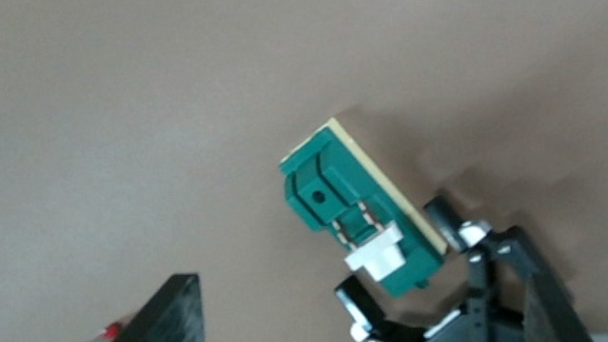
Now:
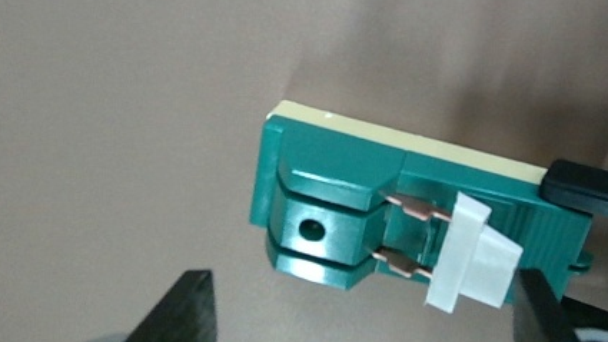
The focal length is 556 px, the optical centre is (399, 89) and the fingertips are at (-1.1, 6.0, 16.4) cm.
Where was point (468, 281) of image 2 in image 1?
[370, 262]
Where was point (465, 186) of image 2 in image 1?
[397, 220]
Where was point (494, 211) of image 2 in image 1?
[403, 238]
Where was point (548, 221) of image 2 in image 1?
[422, 257]
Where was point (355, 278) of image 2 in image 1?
[320, 229]
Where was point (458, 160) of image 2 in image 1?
[400, 206]
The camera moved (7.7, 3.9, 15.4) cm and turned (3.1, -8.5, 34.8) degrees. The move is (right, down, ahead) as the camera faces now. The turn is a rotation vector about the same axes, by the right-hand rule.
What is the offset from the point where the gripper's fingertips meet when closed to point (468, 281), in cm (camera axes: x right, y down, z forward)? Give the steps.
Same point in image 1: (370, 262)
Lens distortion: small
Without the rotation = (370, 262) rotated by (-3.1, 8.5, -34.8) degrees = (565, 257)
Shift in x = 565 - 468 = 97 px
Pixels from centre = 565 - 399 = 166 px
Depth = (focal length * move right - pixels from centre * move ahead) / shift = (556 * 7.7 - 166 * 15.4) / 97 = (4281.2 - 2556.4) / 97 = 1724.8 / 97 = 17.8 cm
Right of the camera = (x - centre x) * depth / focal length = (468 - 399) * 17.8 / 556 = 2.2 cm
Down from the camera = (y - centre y) * depth / focal length = (281 - 89) * 17.8 / 556 = 6.1 cm
From the fingertips = (right, down, depth) - fingertips = (2.2, 6.1, 17.8) - (-1.1, 6.0, 16.4) = (3.3, 0.1, 1.4) cm
Would the fingertips close on that exact spot? maybe
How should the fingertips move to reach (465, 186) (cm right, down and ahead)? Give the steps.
Same point in image 1: (397, 220)
Lens distortion: small
Without the rotation = (397, 220) rotated by (-3.1, 8.5, -34.8) degrees = (563, 205)
Shift in x = 563 - 465 = 98 px
Pixels from centre = 563 - 399 = 164 px
Depth = (focal length * move right - pixels from centre * move ahead) / shift = (556 * 7.7 - 164 * 15.4) / 98 = (4281.2 - 2525.6) / 98 = 1755.6 / 98 = 17.9 cm
Right of the camera = (x - centre x) * depth / focal length = (465 - 399) * 17.9 / 556 = 2.1 cm
Down from the camera = (y - centre y) * depth / focal length = (186 - 89) * 17.9 / 556 = 3.1 cm
From the fingertips = (right, down, depth) - fingertips = (2.1, 3.1, 17.9) - (-1.1, 6.0, 16.4) = (3.2, -2.9, 1.5) cm
Would the fingertips close on that exact spot? no
